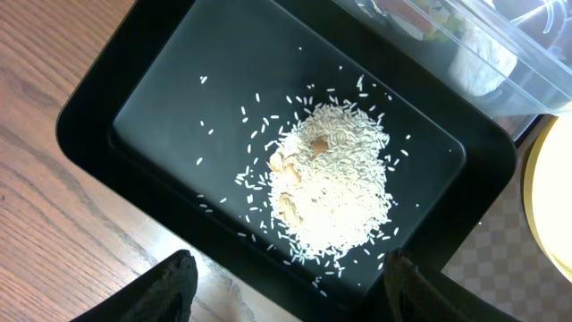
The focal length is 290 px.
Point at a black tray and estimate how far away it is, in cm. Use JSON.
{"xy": [239, 38], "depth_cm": 22.3}
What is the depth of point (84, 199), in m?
0.23
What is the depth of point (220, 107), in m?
0.23
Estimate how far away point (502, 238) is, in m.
0.24
